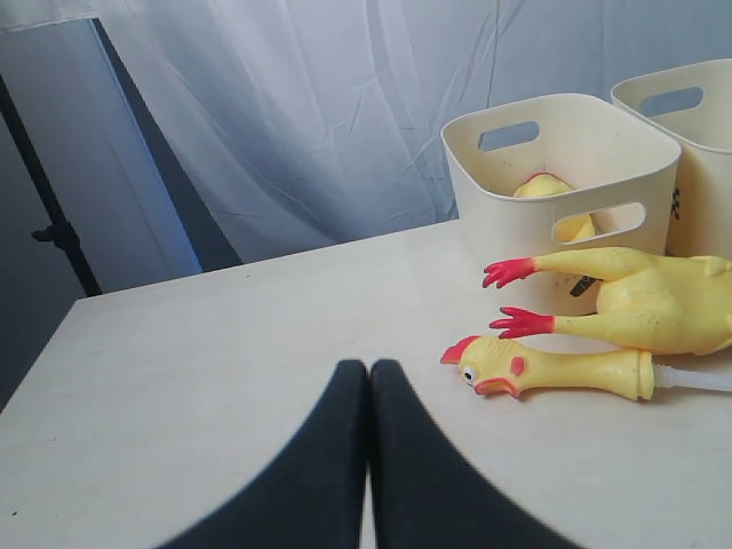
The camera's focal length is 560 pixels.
[request] What's the camera depth reading for the dark stand near (50,229)?
A: 136.3 cm B: 84.0 cm
[reply] B
[request] Which is at a greater distance from the camera, point (721,375) or point (277,225)?
A: point (277,225) B: point (721,375)
[reply] A
[request] whats closer to the camera point (224,375) or point (562,421)
A: point (562,421) B: point (224,375)
[reply] A
[request] From where this photo was taken, how far away is point (388,374)?
A: 5.8 cm B: 10.7 cm
[reply] B
[request] Say which is nearer to the lens: point (102,311) or point (53,247).
A: point (102,311) B: point (53,247)
[reply] A
[request] Estimate, in the real 3D scene, the distance from point (721,375) to the dark stand near (50,229).
A: 57.6 cm B: 38.9 cm C: 85.1 cm
[reply] C
[request] how far apart point (224,375) and point (388,374)
A: 75.8 cm B: 51.1 cm
[reply] B
